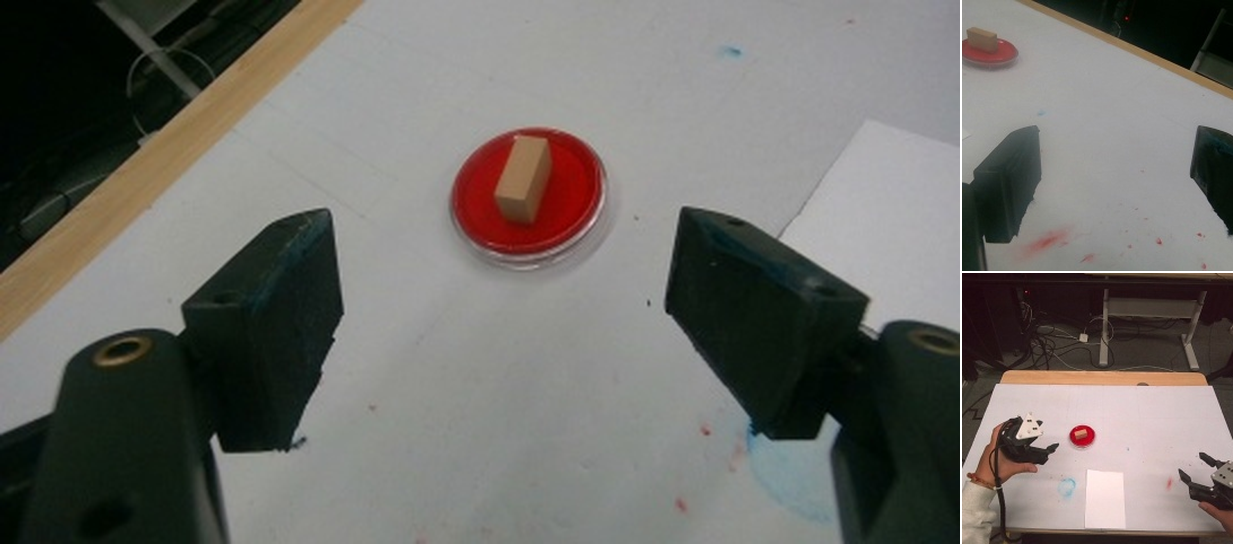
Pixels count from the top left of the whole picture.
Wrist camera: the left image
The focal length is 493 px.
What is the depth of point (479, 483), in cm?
20.4
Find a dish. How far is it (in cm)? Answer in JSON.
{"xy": [573, 202], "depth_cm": 23.9}
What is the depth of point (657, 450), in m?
0.193
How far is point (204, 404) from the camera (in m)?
0.074
